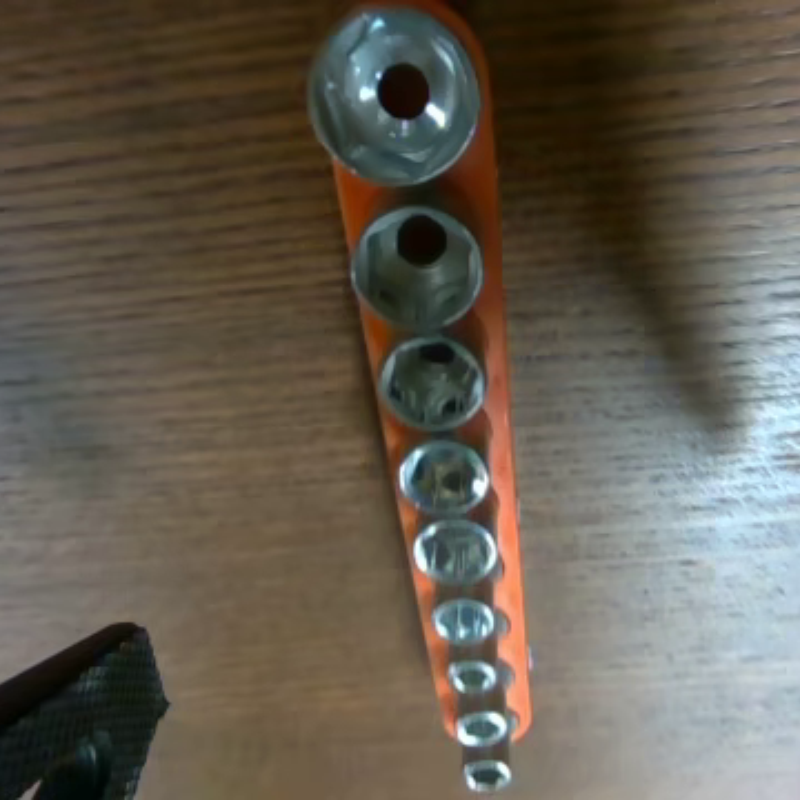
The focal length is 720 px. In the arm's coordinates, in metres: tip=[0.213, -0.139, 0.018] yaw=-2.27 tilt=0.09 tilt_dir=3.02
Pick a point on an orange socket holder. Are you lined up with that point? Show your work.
Orange socket holder: at (461, 192)
Going straight down, the gripper lands at: (491, 611)
Gap right in the picture ≈ -0.003 m
Gap up in the picture ≈ 0.058 m
Picture right, in the arm's axes = (cos(yaw), sin(yaw)) = (cos(-2.27), sin(-2.27)) = (-0.644, -0.765)
Picture up, in the arm's axes = (-sin(yaw), cos(yaw)) = (0.765, -0.644)
Move = gap right × picture right + gap up × picture up = -0.003 × (-0.644, -0.765) + 0.058 × (0.765, -0.644) = (0.046, -0.035) m
New position = tip + move = (0.213, -0.139) + (0.046, -0.035) = (0.259, -0.174) m
Length of the move = √(0.046² + (-0.035)²) = 0.058 m
Lined up (within 0.02 m)? 0.058 ≥ 0.02, so no
